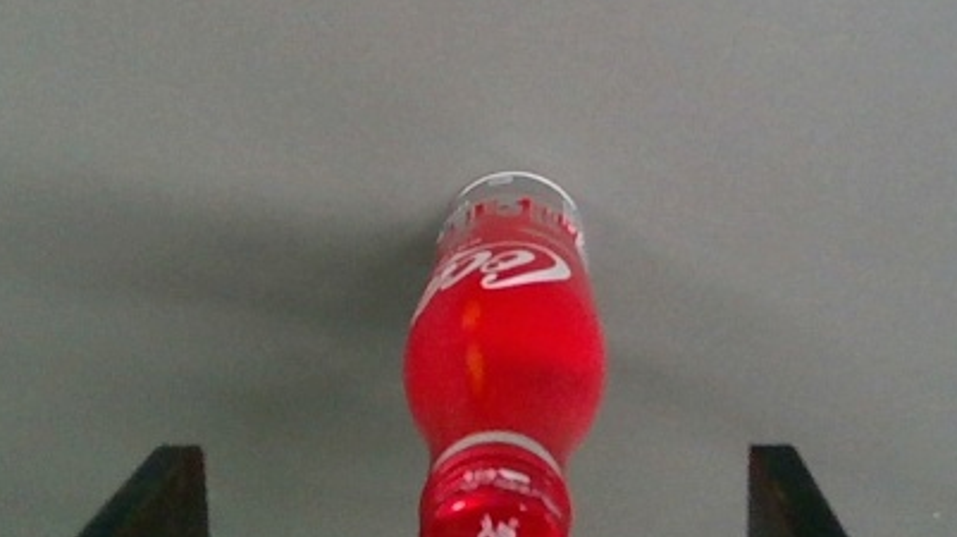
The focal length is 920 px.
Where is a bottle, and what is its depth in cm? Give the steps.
Position in the image: (504, 342)
Edge pixels: (409, 397), (600, 397)
Apparent span = 600 - 409 = 191 px
Physical span: about 4.0 cm
Distance = focal length * physical span / apparent span = 920 * 4.0 / 191 = 19.3 cm
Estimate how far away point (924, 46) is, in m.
0.323
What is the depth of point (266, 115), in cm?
32.3
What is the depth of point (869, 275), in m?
0.340
